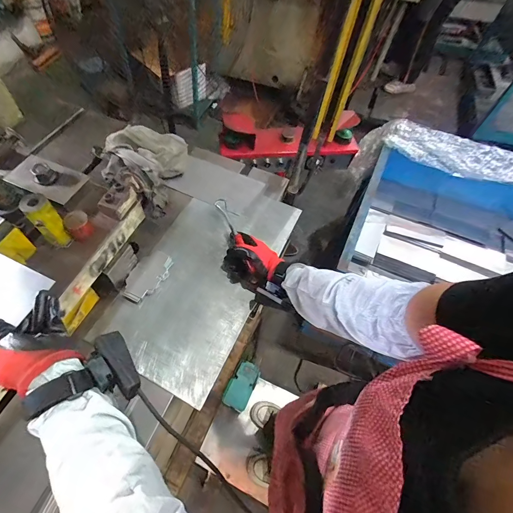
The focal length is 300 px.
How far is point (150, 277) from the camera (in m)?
0.63
